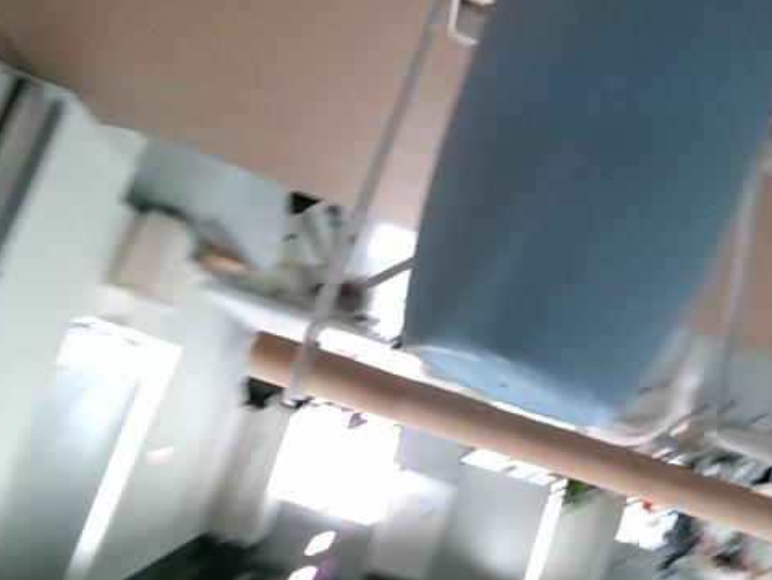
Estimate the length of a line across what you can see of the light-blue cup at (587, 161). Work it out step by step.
Physical size ≈ 6.6 cm
Endpoints: (454, 110), (730, 216)
Size in the image = √((730 - 454)² + (216 - 110)²) = 296 px
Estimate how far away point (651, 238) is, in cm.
12.6
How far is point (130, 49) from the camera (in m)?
0.386
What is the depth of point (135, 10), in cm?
33.7
